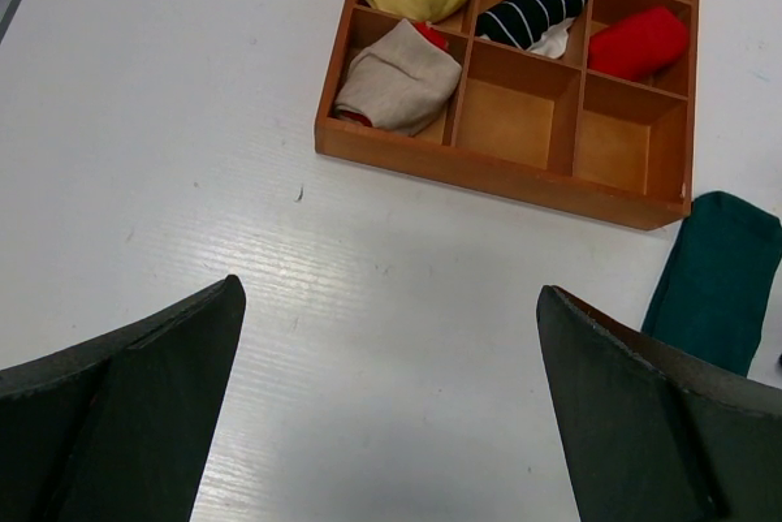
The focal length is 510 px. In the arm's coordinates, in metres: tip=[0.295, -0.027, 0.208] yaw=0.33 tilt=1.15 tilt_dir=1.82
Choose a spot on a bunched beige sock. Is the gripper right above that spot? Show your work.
Bunched beige sock: pixel (397, 81)
Going straight down, the gripper lands at: (344, 335)
Gap right in the picture ≈ 0.022 m
Gap up in the picture ≈ 0.160 m
Picture right, in the arm's axes = (cos(yaw), sin(yaw)) = (cos(0.33), sin(0.33)) = (0.946, 0.324)
Picture up, in the arm's axes = (-sin(yaw), cos(yaw)) = (-0.324, 0.946)
Move = gap right × picture right + gap up × picture up = 0.022 × (0.946, 0.324) + 0.160 × (-0.324, 0.946) = (-0.031, 0.158) m
Goal = tip + move = (0.295, -0.027) + (-0.031, 0.158) = (0.264, 0.131) m
Distance to move = √((-0.031)² + 0.158²) = 0.161 m
Lined up (within 0.02 m)? 0.161 ≥ 0.02, so no
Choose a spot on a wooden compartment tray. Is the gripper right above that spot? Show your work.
Wooden compartment tray: pixel (497, 172)
Going straight down, the gripper lands at: (344, 335)
Gap right in the picture ≈ 0.094 m
Gap up in the picture ≈ 0.107 m
Picture right, in the arm's axes = (cos(yaw), sin(yaw)) = (cos(0.33), sin(0.33)) = (0.946, 0.324)
Picture up, in the arm's axes = (-sin(yaw), cos(yaw)) = (-0.324, 0.946)
Move = gap right × picture right + gap up × picture up = 0.094 × (0.946, 0.324) + 0.107 × (-0.324, 0.946) = (0.054, 0.132) m
Goal = tip + move = (0.295, -0.027) + (0.054, 0.132) = (0.349, 0.105) m
Distance to move = √(0.054² + 0.132²) = 0.143 m
Lined up (within 0.02 m)? 0.143 ≥ 0.02, so no
